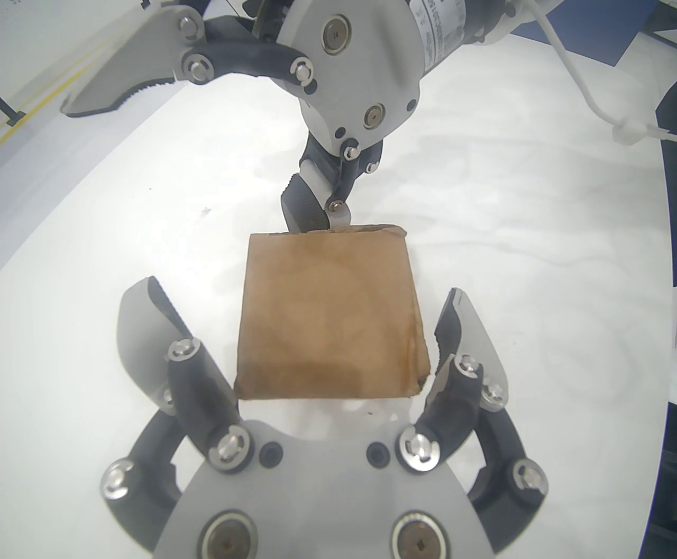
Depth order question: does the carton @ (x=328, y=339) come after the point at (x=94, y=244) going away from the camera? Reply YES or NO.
NO.

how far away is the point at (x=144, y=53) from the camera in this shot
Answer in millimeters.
73 mm.

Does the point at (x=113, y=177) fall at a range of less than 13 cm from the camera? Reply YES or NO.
NO.

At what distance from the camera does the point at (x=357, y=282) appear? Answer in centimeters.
12.0 cm.

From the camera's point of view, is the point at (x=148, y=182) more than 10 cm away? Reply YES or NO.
YES.

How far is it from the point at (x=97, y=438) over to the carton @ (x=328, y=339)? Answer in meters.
0.213 m.

